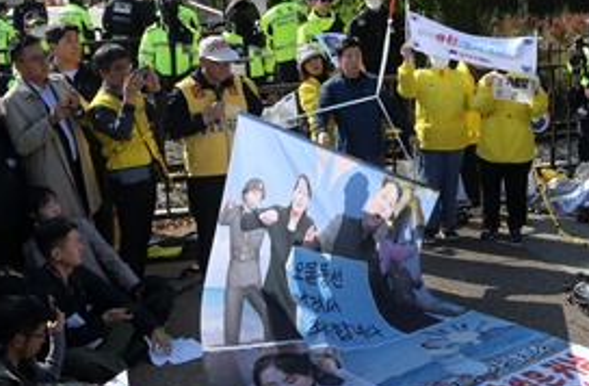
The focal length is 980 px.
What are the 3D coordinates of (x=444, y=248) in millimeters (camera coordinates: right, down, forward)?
(1307, 480, 8433)

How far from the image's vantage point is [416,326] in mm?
6367

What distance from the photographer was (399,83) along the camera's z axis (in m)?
8.27

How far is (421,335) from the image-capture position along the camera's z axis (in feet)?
20.5

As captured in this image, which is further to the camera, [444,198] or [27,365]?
[444,198]

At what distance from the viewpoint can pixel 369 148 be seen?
8.05 meters

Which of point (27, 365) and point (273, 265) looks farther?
point (273, 265)

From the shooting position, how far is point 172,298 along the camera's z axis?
6782 millimetres

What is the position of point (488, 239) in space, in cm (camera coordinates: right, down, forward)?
(171, 41, 855)

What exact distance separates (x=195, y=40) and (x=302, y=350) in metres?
9.87

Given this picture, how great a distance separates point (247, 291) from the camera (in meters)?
5.68

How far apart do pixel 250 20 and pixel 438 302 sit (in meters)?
9.09

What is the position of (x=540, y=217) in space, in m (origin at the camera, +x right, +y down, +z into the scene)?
(2.36, 0.24, 9.23)

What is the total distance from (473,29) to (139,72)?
418 inches

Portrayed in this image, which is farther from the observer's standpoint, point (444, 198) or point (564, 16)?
point (564, 16)

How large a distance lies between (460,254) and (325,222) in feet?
8.25

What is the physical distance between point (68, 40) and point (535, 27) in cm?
1381

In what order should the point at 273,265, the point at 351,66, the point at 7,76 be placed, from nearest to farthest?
the point at 273,265 < the point at 351,66 < the point at 7,76

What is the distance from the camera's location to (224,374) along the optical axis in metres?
5.50

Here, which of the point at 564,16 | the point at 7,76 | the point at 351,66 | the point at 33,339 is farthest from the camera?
the point at 564,16

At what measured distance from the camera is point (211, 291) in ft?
18.2

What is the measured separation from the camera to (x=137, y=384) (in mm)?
5941

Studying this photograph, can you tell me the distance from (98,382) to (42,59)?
7.31 feet
